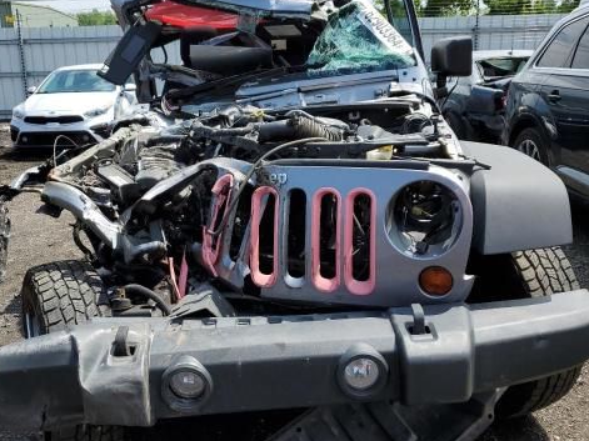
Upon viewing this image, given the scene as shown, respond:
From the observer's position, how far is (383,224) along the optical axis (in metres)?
2.16

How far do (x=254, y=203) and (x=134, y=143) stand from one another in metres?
1.64

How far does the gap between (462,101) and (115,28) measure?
1195 cm

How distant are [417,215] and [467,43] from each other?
5.87 ft

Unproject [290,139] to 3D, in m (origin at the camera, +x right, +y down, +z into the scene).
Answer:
(-0.02, -0.35, 2.86)

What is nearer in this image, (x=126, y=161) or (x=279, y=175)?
(x=279, y=175)

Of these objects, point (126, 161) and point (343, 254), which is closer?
point (343, 254)

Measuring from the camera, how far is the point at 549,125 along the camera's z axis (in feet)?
18.3

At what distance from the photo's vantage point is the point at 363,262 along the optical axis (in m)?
2.38

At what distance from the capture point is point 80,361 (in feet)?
6.15

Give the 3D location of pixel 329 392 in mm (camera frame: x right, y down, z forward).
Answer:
(102, 503, 1921)

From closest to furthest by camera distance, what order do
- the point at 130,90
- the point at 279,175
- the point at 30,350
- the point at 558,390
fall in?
the point at 30,350
the point at 279,175
the point at 558,390
the point at 130,90

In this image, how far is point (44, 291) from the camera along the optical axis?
2.57 m

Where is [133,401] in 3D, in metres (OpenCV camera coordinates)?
(-0.45, 0.51, 1.84)

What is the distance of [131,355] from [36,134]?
981 centimetres

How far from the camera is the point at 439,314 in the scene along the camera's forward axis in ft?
6.75

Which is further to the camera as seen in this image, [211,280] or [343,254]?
[211,280]

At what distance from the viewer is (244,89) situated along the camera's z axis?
14.1ft

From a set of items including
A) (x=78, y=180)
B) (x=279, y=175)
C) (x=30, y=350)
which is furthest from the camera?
(x=78, y=180)

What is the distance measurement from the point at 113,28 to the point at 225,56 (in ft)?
47.2

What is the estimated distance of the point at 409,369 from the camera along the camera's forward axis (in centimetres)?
188

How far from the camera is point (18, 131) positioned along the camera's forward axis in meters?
10.8

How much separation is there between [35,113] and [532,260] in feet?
32.0
